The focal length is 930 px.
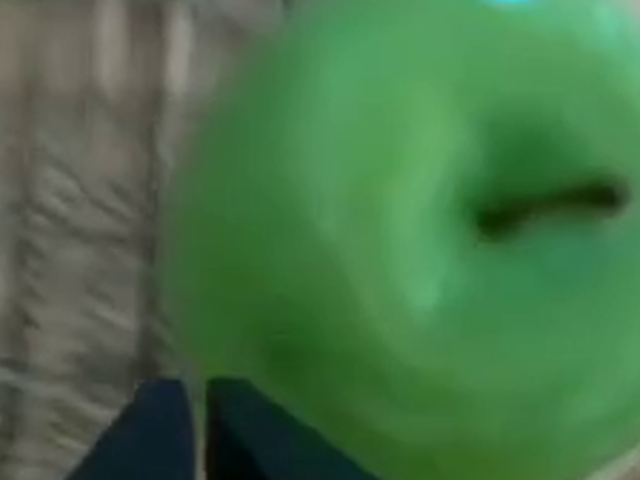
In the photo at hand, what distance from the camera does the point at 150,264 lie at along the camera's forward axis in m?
0.18

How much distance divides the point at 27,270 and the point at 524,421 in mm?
100

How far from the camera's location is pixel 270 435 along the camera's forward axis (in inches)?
3.48

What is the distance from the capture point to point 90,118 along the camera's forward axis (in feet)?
0.61

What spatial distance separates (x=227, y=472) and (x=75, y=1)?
0.431ft

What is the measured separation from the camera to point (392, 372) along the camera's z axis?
4.62 inches

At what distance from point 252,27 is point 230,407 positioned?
0.12 meters

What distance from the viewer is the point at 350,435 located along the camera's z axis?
0.390ft

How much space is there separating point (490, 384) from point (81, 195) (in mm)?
95

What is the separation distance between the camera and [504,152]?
128mm

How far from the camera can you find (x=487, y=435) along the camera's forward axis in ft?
0.39

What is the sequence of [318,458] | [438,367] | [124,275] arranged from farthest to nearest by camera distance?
[124,275], [438,367], [318,458]

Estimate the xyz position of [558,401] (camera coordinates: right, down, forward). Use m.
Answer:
(0.028, 0.020, 0.120)

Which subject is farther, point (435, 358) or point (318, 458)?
point (435, 358)

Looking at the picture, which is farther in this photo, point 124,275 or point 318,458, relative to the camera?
point 124,275

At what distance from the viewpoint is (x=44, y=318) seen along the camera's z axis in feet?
0.57

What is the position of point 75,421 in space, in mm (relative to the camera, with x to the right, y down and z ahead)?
(-46, 34, 171)

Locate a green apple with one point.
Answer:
[450,218]
